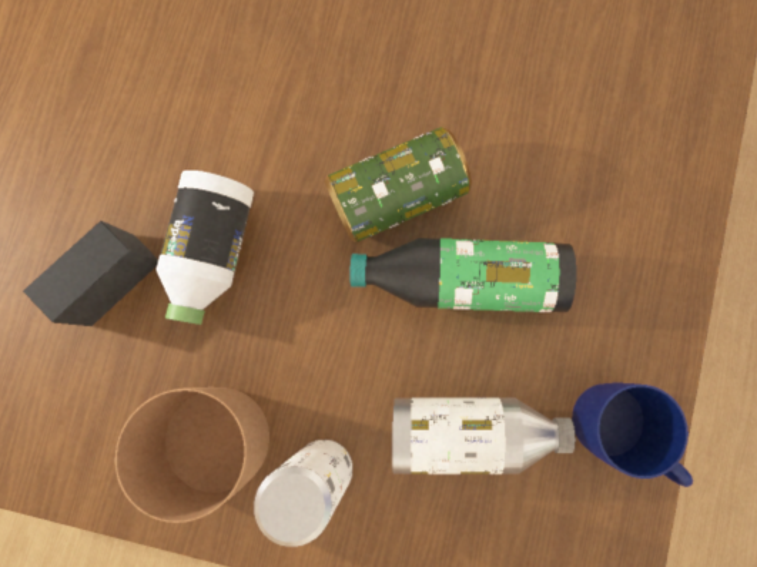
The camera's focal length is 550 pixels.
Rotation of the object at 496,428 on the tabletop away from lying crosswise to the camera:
1°
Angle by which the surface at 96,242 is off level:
0°
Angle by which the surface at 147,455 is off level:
88°
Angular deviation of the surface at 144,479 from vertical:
2°
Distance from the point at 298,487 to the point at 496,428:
0.166 meters
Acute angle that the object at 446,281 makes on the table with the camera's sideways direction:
3°
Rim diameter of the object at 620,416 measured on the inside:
0.069 meters
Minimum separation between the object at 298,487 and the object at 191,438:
0.025 meters
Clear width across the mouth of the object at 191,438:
0.098 meters
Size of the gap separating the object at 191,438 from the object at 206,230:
0.055 meters
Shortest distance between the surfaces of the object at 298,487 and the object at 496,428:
0.039 meters
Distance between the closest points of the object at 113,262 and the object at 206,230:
0.016 meters
